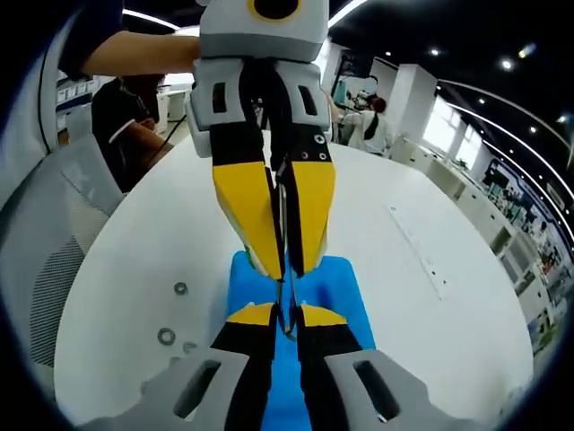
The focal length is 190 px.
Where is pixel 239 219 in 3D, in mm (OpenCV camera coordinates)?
(-19, 0, 73)

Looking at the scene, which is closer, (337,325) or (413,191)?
(337,325)

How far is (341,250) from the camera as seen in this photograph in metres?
0.282

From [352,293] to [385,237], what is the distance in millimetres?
205

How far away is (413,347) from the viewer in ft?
0.546

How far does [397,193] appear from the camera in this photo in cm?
52.0

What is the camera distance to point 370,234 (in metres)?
0.331

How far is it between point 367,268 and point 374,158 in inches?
26.60

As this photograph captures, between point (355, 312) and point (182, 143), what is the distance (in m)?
0.614

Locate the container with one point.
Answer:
(349, 297)

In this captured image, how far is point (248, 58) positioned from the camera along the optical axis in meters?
0.086

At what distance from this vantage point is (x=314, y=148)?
0.280 ft

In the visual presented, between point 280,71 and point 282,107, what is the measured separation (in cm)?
3.1

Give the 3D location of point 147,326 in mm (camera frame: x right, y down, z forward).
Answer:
(-146, 110, 132)

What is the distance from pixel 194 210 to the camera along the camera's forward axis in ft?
0.925

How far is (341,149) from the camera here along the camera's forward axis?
2.407 ft

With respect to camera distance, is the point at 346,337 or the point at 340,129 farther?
the point at 340,129

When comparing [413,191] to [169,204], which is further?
[413,191]
